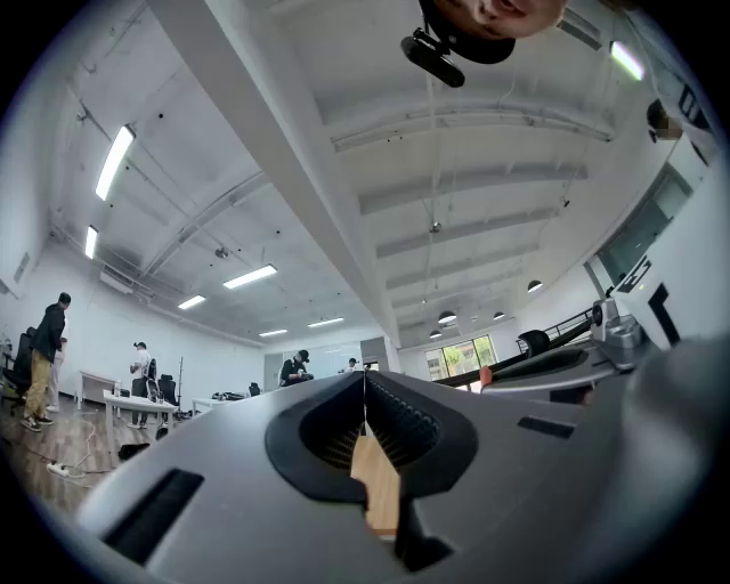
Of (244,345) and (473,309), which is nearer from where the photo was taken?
(244,345)

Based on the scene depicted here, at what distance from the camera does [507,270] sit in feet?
17.823

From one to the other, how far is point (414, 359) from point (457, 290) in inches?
123.92

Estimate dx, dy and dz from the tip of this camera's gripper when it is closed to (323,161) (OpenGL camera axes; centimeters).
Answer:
(-35.8, 115.0, -114.1)

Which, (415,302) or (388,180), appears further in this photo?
(415,302)

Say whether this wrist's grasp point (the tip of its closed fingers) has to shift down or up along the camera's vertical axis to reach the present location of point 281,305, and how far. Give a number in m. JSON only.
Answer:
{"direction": "down", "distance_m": 0.464}

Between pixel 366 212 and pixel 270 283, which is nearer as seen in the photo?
pixel 366 212

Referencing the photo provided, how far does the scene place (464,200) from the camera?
2849 mm

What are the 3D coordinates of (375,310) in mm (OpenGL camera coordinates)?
(193, -359, -2908)

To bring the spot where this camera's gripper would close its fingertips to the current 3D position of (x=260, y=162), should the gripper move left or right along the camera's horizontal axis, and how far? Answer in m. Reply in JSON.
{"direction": "left", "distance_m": 0.569}

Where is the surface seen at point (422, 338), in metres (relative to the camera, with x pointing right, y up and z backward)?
(2.371, -1.982, -6.697)

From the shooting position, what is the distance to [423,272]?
4.929 m

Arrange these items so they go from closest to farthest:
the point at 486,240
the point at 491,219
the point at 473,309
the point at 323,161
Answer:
the point at 323,161 → the point at 491,219 → the point at 486,240 → the point at 473,309

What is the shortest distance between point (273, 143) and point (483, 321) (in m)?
8.443

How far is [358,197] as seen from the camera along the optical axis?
2.607 m

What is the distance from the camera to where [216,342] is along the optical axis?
4577mm

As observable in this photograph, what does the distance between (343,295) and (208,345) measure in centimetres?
480.8

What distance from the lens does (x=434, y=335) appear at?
21.286ft

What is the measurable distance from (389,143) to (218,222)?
117.44 inches

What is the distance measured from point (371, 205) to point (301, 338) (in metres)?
5.298

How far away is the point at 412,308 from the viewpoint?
21.050ft

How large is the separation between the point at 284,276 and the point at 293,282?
0.356m

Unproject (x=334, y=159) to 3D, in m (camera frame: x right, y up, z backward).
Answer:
(-0.333, 1.468, -1.648)

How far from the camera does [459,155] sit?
2033 mm

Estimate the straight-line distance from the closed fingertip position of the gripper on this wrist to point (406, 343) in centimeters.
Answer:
712.9

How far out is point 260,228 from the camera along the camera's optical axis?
2.727 meters

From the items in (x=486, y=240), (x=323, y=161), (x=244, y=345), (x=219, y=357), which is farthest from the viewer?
(x=244, y=345)
